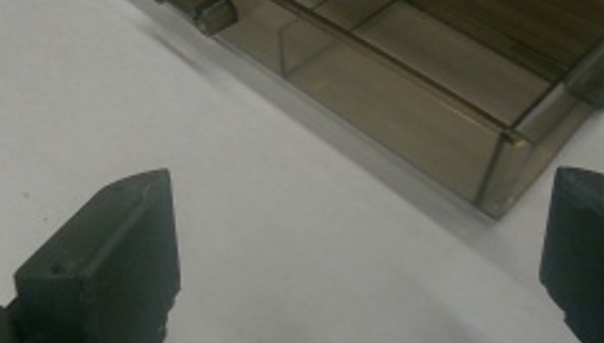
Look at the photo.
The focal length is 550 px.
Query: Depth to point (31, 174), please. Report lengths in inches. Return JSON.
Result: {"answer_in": 6.0}
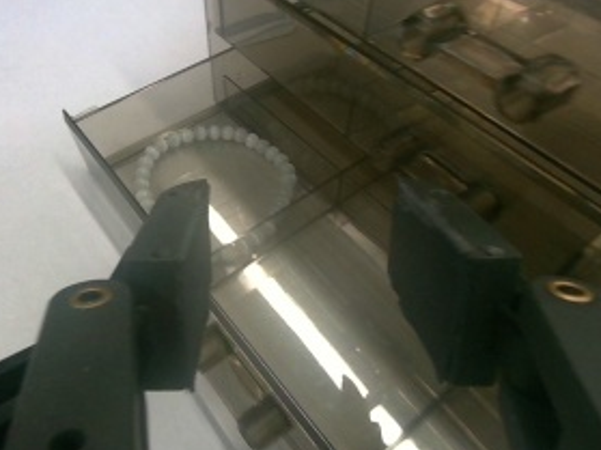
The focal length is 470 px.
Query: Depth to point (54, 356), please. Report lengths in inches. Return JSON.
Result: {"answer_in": 2.3}
